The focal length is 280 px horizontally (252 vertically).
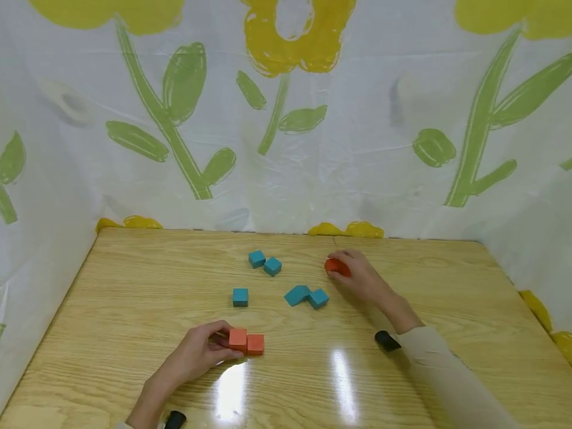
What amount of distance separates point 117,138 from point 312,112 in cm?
37.3

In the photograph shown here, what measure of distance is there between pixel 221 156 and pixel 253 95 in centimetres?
15.3

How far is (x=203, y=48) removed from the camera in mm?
420

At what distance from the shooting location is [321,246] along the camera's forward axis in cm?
71.7

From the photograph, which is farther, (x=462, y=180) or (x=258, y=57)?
(x=462, y=180)

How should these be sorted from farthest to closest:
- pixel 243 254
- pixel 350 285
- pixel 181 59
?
1. pixel 243 254
2. pixel 350 285
3. pixel 181 59

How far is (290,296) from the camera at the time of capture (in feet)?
1.965

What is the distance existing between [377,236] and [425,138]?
0.296m

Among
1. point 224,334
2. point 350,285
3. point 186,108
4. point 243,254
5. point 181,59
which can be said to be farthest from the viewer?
point 243,254

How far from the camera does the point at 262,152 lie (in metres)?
0.545

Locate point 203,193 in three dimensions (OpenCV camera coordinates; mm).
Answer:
(-188, -54, 617)

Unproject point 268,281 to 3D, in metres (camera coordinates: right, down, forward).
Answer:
(-0.039, 0.167, 0.624)

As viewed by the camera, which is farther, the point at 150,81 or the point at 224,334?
the point at 224,334

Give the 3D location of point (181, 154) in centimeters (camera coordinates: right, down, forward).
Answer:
(-20.9, -13.3, 53.8)

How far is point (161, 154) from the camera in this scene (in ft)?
1.787

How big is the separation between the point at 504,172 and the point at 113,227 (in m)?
0.926

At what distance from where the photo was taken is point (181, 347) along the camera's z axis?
41.9 centimetres

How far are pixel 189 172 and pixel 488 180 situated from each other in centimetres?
63.1

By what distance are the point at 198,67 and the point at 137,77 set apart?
0.105m

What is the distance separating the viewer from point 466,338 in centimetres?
58.2

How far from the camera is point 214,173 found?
1.911 feet

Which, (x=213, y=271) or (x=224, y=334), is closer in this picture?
(x=224, y=334)

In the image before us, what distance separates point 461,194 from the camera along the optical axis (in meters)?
0.666
